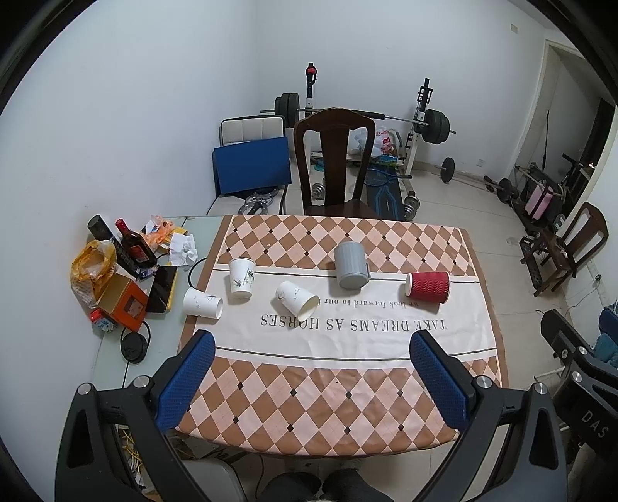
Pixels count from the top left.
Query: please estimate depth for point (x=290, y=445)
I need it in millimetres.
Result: 367
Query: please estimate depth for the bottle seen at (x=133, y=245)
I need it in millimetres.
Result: 552
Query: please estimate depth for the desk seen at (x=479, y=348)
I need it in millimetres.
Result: 476
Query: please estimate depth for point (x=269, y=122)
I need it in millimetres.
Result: 1162
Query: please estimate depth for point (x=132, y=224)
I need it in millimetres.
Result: 617
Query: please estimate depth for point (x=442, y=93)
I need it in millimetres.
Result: 1545
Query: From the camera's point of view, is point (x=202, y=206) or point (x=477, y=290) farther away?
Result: point (x=202, y=206)
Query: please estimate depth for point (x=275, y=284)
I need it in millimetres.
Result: 601
